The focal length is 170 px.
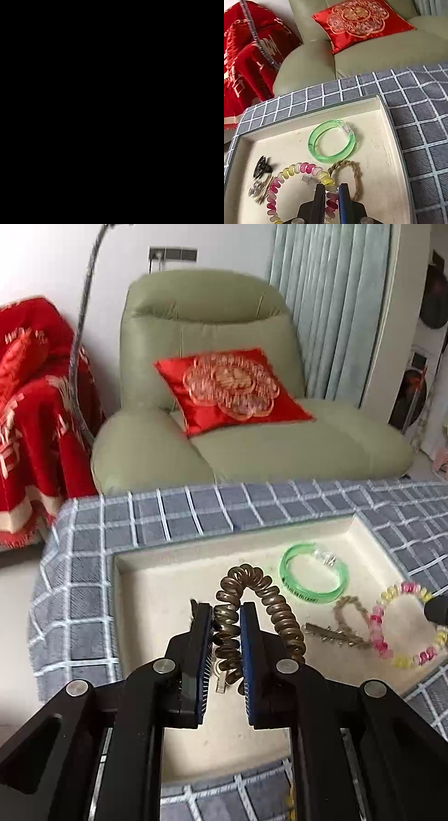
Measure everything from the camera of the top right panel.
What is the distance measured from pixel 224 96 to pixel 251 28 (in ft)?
1.534

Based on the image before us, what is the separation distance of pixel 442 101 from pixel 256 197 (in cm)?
36.2

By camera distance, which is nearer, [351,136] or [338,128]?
[351,136]

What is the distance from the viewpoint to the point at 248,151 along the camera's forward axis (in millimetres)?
317

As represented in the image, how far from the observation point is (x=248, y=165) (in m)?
0.289

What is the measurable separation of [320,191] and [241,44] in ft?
3.378

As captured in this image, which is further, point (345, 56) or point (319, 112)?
point (345, 56)

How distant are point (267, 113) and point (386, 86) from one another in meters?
0.280

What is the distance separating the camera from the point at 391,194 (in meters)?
0.181

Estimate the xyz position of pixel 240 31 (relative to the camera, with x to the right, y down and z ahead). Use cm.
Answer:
(-54.2, -50.6, 79.8)

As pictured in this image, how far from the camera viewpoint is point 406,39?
618 mm

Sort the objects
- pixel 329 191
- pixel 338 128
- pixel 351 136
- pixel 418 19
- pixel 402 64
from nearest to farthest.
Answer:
pixel 329 191 < pixel 351 136 < pixel 338 128 < pixel 402 64 < pixel 418 19

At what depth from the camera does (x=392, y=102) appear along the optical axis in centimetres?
28.7

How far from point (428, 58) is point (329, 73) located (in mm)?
361

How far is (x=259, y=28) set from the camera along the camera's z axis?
1076 millimetres

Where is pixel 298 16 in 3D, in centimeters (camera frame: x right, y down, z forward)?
(-22.8, -64.5, 96.5)

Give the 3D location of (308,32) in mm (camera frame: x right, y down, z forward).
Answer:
(-166, -512, 979)

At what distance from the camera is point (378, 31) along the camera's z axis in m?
0.691

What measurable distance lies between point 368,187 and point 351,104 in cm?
13.4

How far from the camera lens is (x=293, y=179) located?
235mm

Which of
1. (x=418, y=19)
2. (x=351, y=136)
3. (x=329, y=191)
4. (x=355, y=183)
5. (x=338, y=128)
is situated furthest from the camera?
(x=418, y=19)

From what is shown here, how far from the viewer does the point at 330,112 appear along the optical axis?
285 mm

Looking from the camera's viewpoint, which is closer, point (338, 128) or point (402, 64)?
point (338, 128)
